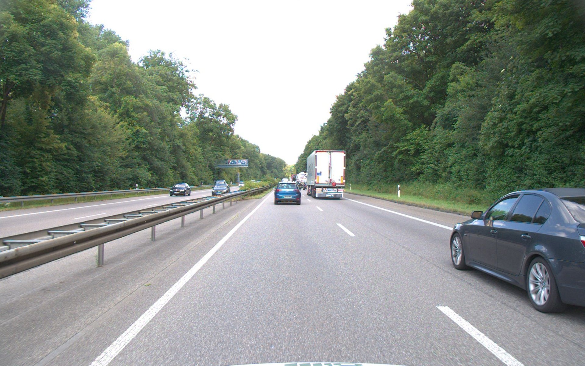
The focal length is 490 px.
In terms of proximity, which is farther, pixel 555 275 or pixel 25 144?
pixel 25 144

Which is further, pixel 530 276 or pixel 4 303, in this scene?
pixel 4 303

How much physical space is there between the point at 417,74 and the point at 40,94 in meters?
34.5

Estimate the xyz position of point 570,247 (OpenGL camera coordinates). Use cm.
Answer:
(308, -73, -556)

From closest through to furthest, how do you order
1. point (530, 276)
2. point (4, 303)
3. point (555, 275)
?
point (555, 275), point (530, 276), point (4, 303)

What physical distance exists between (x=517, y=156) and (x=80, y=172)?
3478cm

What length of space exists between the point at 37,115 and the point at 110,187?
1368 cm

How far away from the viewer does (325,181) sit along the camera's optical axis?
4098cm

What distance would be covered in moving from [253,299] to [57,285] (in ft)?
12.0

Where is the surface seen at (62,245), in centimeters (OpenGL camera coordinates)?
(-338, -89, -708)

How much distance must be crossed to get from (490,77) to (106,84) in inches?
1865

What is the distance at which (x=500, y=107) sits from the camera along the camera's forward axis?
26.9m

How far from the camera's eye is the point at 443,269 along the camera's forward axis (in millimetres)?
8731

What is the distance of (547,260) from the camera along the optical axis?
19.8 feet

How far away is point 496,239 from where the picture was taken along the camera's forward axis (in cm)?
736

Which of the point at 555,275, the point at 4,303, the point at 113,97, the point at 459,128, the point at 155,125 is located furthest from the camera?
the point at 155,125

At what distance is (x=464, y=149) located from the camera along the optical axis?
1278 inches

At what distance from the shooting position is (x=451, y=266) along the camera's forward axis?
9.09 metres

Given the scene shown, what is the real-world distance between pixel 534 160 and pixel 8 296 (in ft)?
72.1

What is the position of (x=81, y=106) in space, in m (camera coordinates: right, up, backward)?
(-15.66, 5.09, -35.77)

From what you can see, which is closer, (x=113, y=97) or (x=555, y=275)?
(x=555, y=275)

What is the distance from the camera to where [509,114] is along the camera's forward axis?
25083 millimetres

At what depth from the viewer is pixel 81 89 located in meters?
32.1
